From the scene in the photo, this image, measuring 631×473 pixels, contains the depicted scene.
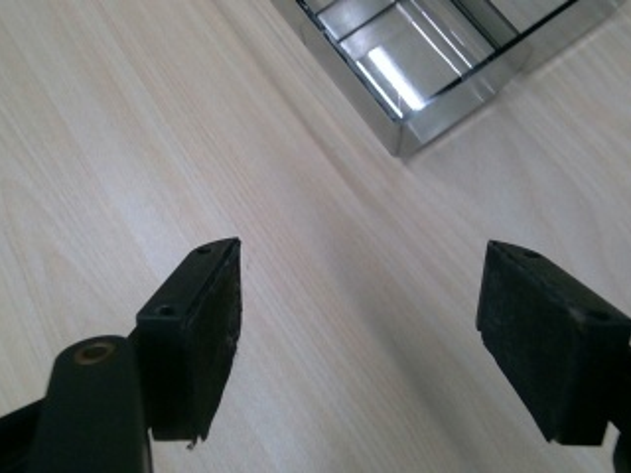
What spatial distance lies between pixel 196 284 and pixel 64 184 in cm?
15.4

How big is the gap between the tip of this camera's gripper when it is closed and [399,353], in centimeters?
7.1

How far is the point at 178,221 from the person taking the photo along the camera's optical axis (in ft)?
0.611

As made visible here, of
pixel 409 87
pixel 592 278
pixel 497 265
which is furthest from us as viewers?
pixel 409 87

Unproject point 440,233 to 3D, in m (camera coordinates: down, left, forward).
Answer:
(-0.001, -0.050, 0.171)

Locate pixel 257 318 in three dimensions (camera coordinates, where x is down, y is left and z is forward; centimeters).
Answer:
(3.3, 2.4, 17.5)

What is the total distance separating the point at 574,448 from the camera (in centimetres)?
15.3

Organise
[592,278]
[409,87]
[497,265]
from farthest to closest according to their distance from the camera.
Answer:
[409,87] → [592,278] → [497,265]

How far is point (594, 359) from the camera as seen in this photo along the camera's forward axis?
66 mm

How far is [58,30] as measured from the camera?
0.693 feet

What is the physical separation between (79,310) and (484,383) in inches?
6.66

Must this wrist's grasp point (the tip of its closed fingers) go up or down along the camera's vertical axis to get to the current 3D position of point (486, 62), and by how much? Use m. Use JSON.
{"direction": "up", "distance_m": 0.061}

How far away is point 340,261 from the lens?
175 mm

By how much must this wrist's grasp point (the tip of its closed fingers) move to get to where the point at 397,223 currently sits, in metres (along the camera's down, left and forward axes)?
(-0.012, -0.023, 0.061)

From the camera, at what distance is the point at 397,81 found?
0.601 feet

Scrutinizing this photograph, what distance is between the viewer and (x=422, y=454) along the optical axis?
0.525 feet

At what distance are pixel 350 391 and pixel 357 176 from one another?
0.283ft

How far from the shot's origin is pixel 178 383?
0.069 m

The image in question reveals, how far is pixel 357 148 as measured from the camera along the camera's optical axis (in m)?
0.181

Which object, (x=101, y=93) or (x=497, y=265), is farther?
(x=101, y=93)

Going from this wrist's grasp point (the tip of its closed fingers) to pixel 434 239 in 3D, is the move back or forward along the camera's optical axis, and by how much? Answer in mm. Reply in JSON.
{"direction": "forward", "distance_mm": 58}

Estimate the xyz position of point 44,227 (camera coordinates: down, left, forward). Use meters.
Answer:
(-0.004, 0.123, 0.194)

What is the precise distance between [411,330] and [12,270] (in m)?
0.176

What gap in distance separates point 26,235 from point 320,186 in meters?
0.136

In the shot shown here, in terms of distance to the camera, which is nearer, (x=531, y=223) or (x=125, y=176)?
(x=531, y=223)

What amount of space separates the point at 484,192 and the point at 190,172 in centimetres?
12.5
